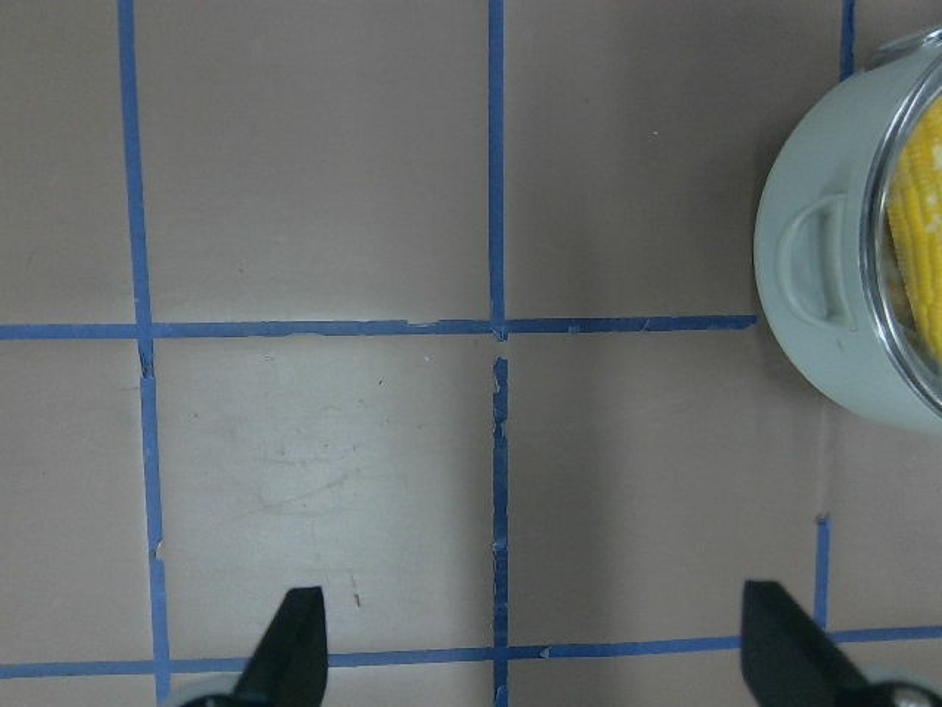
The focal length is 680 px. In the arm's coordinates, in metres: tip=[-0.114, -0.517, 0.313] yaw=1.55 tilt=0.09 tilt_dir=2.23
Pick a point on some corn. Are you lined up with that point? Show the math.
Corn: at (914, 205)
Going straight down, the gripper lands at: (462, 413)
Error right in the image ≈ 0.263 m
Error up in the image ≈ 0.129 m
Image right, in the arm's axes = (cos(yaw), sin(yaw)) = (cos(1.55), sin(1.55)) = (0.021, 1.000)
Image up, in the arm's axes = (-sin(yaw), cos(yaw)) = (-1.000, 0.021)
Move = error right · image right + error up · image up = 0.263 · (0.021, 1.000) + 0.129 · (-1.000, 0.021) = (-0.123, 0.266) m
New position = tip + move = (-0.114, -0.517) + (-0.123, 0.266) = (-0.237, -0.251) m
Length of the move = √((-0.123)² + 0.266²) = 0.293 m
Lined up (within 0.02 m)? 0.293 ≥ 0.02, so no
